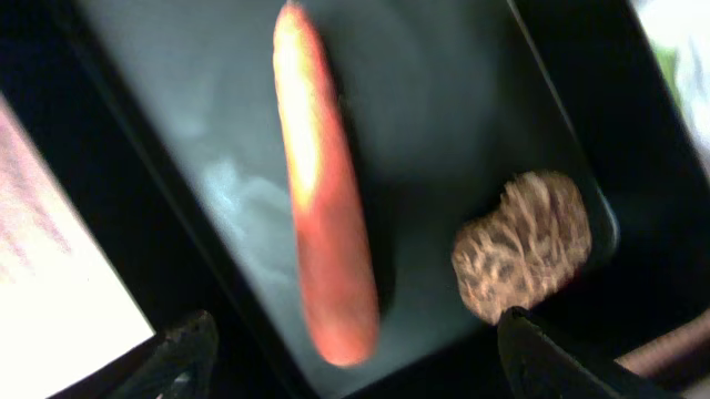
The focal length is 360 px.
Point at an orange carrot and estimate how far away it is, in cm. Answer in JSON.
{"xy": [338, 293], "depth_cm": 14.1}
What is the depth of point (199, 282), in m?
0.152
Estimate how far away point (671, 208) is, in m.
0.129
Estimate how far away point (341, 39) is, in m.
0.152
